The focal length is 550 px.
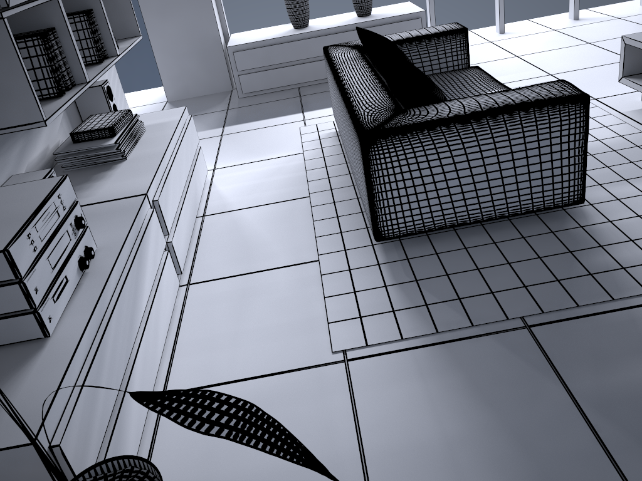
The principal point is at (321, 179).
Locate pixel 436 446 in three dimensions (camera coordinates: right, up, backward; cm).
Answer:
(31, -71, -147)

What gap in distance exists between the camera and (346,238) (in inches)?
96.9

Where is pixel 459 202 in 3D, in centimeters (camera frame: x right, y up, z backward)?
(56, -9, -222)

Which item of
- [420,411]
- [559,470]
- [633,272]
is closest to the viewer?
[559,470]

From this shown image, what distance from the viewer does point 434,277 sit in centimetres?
211

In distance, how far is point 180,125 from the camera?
2935 millimetres

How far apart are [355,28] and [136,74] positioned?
41.0ft

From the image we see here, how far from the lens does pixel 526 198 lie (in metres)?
2.24

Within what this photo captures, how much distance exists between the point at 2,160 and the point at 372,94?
1547 mm

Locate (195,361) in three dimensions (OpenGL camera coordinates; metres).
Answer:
(-0.43, -0.63, -1.91)

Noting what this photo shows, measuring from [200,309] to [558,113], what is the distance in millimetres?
1569

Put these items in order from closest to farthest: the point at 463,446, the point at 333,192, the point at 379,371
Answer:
1. the point at 463,446
2. the point at 379,371
3. the point at 333,192

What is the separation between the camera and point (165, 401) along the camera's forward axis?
77 centimetres

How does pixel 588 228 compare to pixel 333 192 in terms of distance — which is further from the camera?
pixel 333 192

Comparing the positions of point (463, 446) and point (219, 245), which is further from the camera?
point (219, 245)

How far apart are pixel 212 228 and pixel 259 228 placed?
0.84 feet

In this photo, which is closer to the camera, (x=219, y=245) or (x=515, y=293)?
(x=515, y=293)

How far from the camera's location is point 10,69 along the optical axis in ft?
6.28

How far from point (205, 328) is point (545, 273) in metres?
1.27

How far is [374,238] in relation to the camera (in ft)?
7.44

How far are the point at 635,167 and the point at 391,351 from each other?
1.61 m

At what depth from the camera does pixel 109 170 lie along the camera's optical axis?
2.44 meters

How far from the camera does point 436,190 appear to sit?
7.17 feet
